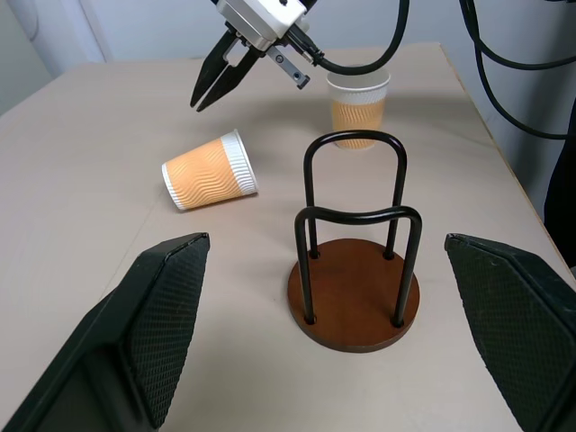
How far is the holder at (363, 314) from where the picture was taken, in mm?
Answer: 252
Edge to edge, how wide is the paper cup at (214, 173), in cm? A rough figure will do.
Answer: 6
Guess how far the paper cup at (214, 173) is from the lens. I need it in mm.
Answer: 344
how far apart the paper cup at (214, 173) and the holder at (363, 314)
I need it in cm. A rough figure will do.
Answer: 19
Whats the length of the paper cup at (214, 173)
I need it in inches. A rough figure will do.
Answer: 3
